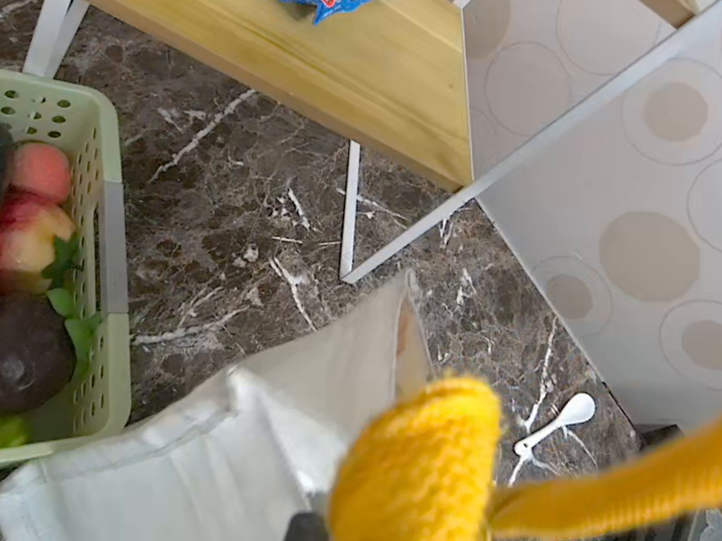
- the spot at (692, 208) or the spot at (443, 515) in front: the spot at (443, 515)
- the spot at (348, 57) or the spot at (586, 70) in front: the spot at (348, 57)
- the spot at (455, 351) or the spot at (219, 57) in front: the spot at (219, 57)
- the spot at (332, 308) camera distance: 52.8 cm
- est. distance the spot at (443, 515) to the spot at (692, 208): 66.3 cm
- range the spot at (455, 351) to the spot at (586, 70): 31.9 cm
